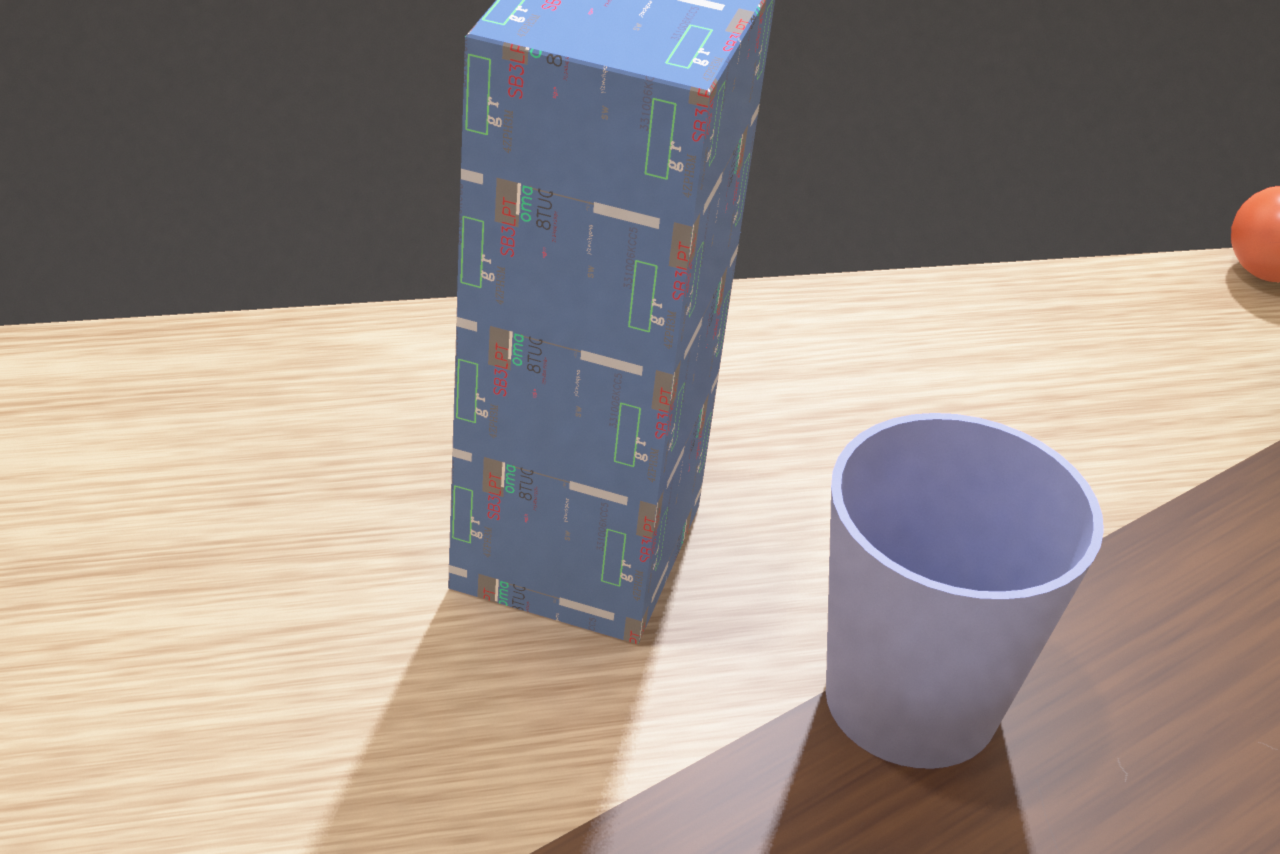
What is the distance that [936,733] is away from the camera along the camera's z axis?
577mm

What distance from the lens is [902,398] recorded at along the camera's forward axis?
2.429 ft

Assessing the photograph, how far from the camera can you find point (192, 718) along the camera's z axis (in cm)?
58.3

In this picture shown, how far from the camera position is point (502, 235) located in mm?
536

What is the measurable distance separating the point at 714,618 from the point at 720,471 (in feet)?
0.254

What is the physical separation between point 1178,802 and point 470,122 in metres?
0.312

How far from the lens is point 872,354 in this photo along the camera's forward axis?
76.1cm

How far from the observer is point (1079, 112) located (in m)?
2.667

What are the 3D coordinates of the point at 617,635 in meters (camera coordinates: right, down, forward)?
(-0.008, 0.071, 0.623)

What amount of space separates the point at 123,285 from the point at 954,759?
1.732 meters

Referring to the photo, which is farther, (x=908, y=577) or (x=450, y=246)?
(x=450, y=246)

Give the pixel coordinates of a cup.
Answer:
[954,528]

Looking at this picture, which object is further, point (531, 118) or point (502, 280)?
point (502, 280)

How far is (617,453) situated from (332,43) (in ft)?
7.121

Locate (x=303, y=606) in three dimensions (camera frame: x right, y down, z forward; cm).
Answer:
(-11.4, 6.1, 62.4)

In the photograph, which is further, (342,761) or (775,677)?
(775,677)

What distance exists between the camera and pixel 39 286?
213.3 centimetres

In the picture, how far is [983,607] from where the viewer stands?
0.528 meters
